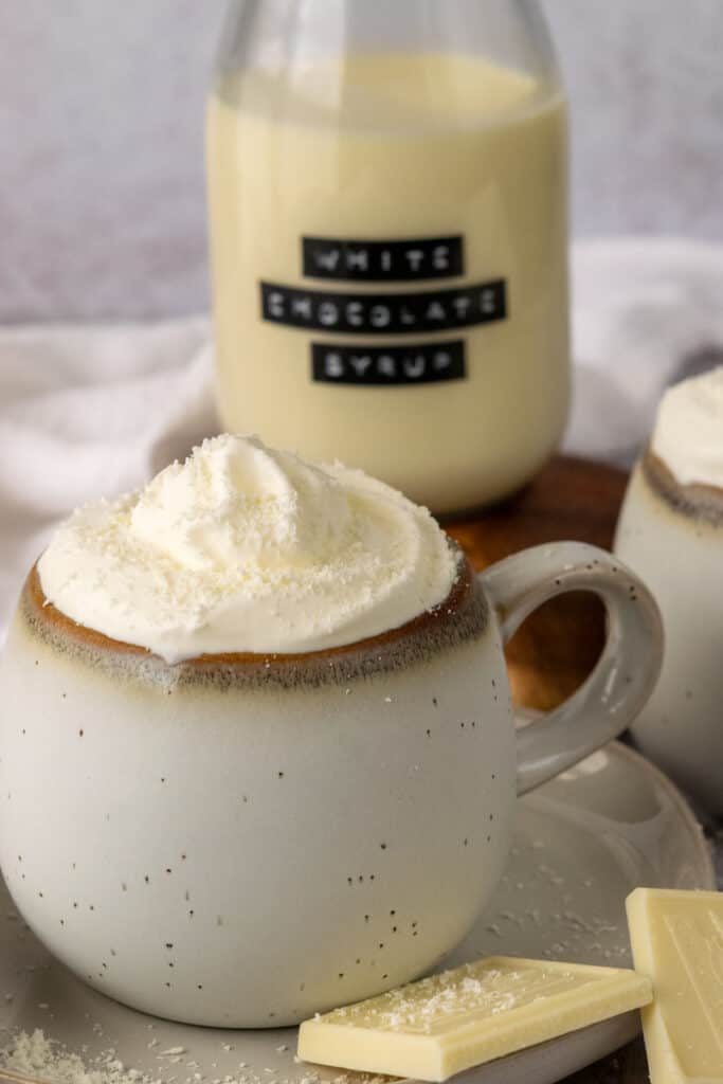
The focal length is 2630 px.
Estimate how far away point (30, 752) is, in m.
0.484
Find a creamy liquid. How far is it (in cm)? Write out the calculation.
Location: (380, 194)
Opposite edges: (348, 57), (455, 506)
Span in the image = √((455 - 348)² + (506 - 57)²) = 462 px
Actual span ≈ 11.9 cm
Distance = focal length × actual span / span in the image = 2630 × 11.9 / 462 = 67.7 cm
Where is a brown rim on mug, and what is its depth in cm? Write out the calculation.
Location: (270, 664)
Opposite edges: (33, 634), (485, 631)
Span in the image = √((485 - 33)² + (634 - 631)²) = 452 px
Actual span ≈ 8.2 cm
Distance = focal length × actual span / span in the image = 2630 × 8.2 / 452 = 47.7 cm
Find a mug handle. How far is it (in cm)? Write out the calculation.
Location: (612, 668)
Opposite edges: (575, 542), (585, 755)
Span in the image = √((585 - 575)² + (755 - 542)²) = 213 px
Actual span ≈ 4.3 cm
Distance = focal length × actual span / span in the image = 2630 × 4.3 / 213 = 53.1 cm
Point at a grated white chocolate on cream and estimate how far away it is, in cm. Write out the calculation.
Location: (250, 555)
Opposite edges: (38, 565), (451, 552)
Span in the image = √((451 - 38)² + (565 - 552)²) = 413 px
Actual span ≈ 7.6 cm
Distance = focal length × actual span / span in the image = 2630 × 7.6 / 413 = 48.4 cm
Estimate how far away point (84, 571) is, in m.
0.487
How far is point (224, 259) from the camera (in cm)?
69.4
